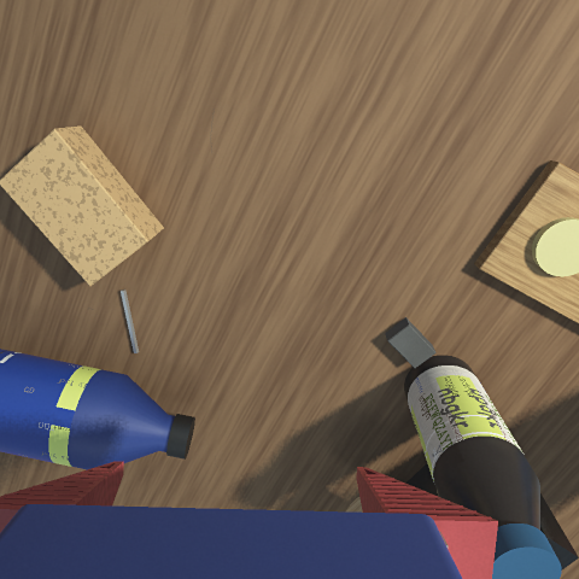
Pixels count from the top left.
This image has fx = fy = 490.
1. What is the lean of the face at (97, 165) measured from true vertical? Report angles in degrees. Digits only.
0
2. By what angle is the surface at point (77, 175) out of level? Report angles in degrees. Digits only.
0
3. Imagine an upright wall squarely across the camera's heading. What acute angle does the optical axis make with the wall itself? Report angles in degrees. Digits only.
21
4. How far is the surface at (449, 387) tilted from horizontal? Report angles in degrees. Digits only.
90
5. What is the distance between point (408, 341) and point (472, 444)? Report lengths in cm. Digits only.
8.9
